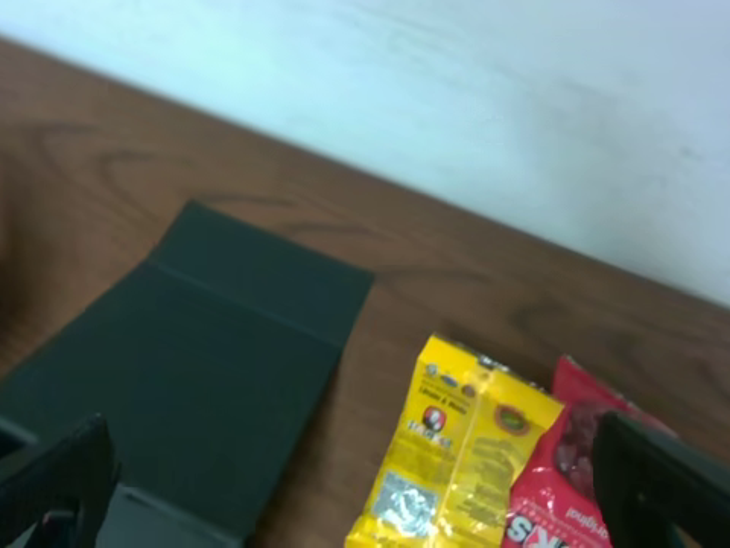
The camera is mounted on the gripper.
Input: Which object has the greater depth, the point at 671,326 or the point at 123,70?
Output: the point at 123,70
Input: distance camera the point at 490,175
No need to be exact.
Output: 484 mm
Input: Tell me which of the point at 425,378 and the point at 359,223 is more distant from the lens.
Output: the point at 359,223
